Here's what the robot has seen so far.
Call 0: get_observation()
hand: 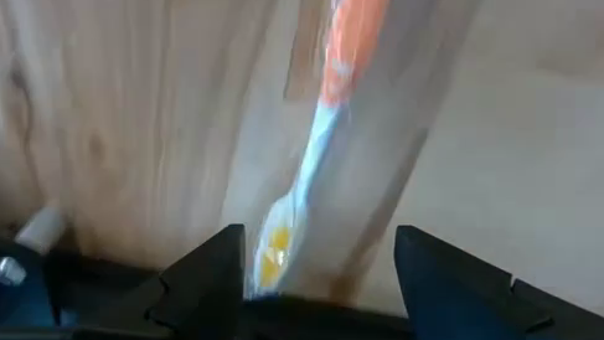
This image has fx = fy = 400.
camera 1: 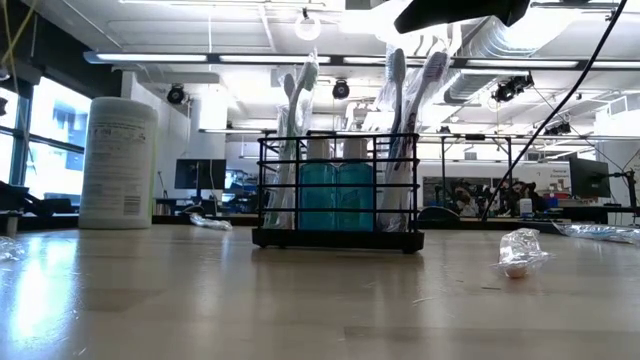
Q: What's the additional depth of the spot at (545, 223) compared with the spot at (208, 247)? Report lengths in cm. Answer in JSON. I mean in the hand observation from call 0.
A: {"estimate_cm": 5.3}
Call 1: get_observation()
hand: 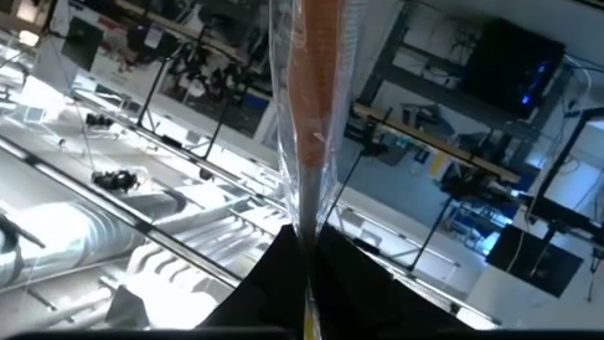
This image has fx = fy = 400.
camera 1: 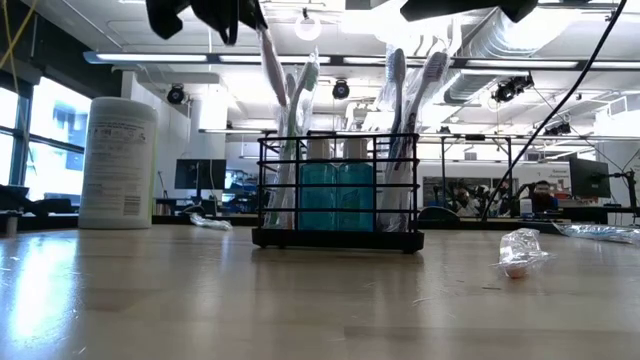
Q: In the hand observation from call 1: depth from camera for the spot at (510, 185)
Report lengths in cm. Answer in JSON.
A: {"estimate_cm": 304.3}
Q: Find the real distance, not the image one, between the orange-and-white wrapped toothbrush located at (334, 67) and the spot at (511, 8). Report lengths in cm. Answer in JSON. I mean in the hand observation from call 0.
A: {"estimate_cm": 4.5}
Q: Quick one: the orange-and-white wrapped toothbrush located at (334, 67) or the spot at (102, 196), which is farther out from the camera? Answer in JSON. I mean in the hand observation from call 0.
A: {"estimate": "spot at (102, 196)"}
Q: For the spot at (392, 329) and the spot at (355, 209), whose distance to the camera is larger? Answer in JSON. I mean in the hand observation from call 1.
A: {"estimate": "spot at (355, 209)"}
